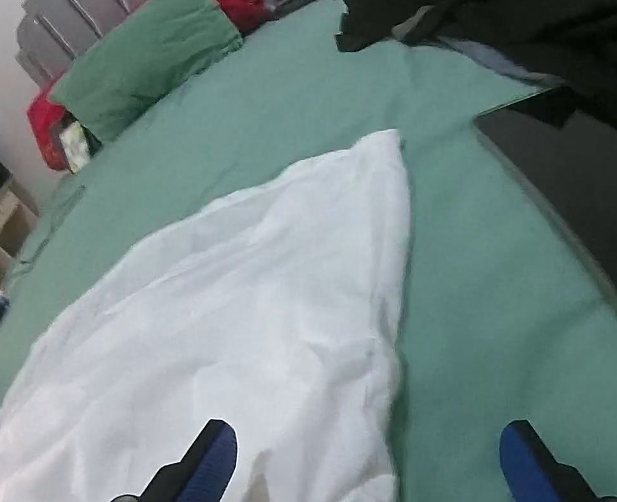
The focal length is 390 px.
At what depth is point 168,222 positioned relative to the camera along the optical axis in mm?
371

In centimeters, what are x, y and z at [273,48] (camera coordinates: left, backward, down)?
(8.4, -72.5, -41.2)

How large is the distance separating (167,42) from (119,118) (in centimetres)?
30.6

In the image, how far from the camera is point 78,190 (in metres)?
0.95

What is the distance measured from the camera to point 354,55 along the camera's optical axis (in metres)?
0.43

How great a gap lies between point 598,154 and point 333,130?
7.91 inches

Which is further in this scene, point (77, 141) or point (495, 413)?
point (77, 141)

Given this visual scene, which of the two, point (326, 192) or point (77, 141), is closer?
point (326, 192)

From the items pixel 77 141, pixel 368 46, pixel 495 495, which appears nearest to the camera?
pixel 495 495

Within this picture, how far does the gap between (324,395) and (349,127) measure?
0.22 m

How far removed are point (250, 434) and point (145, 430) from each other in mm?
77

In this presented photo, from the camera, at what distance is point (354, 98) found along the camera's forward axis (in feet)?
1.09

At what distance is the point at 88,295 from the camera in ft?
1.14

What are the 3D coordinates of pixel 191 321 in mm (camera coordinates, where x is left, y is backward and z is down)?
(70, -223, 39)

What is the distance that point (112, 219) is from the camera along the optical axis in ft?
1.70

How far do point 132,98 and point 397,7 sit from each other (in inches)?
41.13

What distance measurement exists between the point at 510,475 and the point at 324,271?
12.6 centimetres

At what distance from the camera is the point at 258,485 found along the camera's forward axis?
0.13 m

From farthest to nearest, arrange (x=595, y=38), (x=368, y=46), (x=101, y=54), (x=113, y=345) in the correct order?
(x=101, y=54) → (x=368, y=46) → (x=113, y=345) → (x=595, y=38)

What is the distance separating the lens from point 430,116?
0.809 feet

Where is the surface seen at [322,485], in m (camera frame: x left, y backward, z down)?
(-0.003, -0.120, 0.081)

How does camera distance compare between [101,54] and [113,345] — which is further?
[101,54]

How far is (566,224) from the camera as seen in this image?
0.453 ft
